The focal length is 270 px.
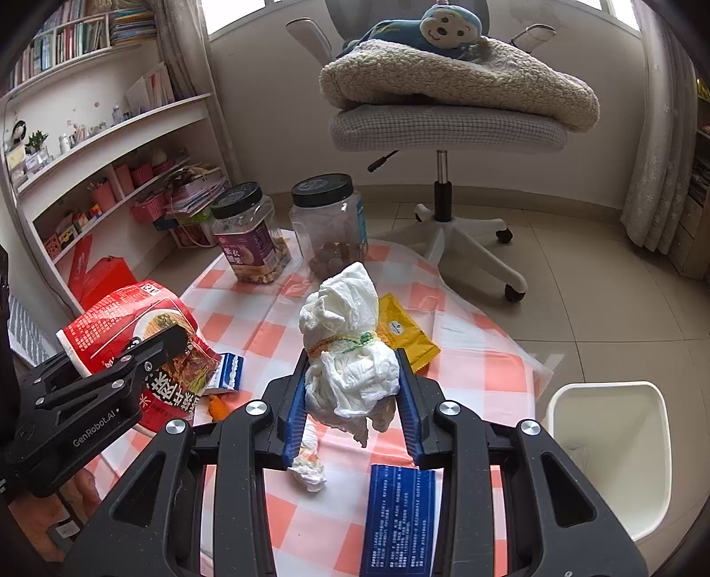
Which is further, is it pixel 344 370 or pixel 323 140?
pixel 323 140

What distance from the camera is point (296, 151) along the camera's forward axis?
1.159 meters

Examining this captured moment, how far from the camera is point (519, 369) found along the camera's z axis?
0.915ft

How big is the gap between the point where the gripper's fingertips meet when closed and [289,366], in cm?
23.6

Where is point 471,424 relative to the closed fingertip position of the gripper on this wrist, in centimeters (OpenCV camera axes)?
(3.3, 0.2, -6.3)

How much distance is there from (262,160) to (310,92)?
1.428ft

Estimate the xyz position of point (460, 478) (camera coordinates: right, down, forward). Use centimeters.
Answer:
(2.4, 4.3, 4.8)

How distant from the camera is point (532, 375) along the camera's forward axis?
27.4cm

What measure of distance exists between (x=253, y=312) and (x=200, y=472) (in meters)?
0.386

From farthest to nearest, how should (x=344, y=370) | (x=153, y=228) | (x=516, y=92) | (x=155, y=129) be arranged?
1. (x=153, y=228)
2. (x=155, y=129)
3. (x=516, y=92)
4. (x=344, y=370)

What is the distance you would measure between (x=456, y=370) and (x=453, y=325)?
68 millimetres

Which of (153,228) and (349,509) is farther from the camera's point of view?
(153,228)

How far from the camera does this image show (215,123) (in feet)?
3.387

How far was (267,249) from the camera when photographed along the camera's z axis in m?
0.447

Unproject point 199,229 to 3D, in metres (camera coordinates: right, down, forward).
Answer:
(-0.773, -0.302, 1.184)

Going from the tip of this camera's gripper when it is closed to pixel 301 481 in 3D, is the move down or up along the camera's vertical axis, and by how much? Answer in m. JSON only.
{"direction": "down", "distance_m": 0.151}

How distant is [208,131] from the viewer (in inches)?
41.68

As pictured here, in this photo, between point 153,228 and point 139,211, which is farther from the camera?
point 153,228

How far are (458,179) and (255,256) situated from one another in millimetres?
1009

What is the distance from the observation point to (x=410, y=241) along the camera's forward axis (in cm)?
78.9

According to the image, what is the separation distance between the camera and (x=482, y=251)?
684mm

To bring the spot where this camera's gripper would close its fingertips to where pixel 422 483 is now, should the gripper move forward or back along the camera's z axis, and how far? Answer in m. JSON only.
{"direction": "forward", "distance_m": 0.050}

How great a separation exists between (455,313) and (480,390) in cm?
12.5

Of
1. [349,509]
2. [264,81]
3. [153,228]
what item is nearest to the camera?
[349,509]

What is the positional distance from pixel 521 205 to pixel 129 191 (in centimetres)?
183.0

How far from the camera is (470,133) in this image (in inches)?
13.72

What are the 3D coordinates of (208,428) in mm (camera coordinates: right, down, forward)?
(-48, 45, 71)
